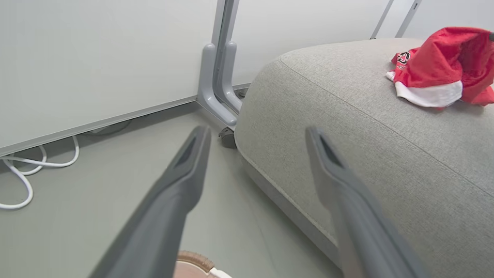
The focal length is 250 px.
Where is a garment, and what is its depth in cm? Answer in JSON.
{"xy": [444, 73], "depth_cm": 35.1}
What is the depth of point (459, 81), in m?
0.351
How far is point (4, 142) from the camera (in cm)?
45.8
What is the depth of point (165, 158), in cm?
64.6
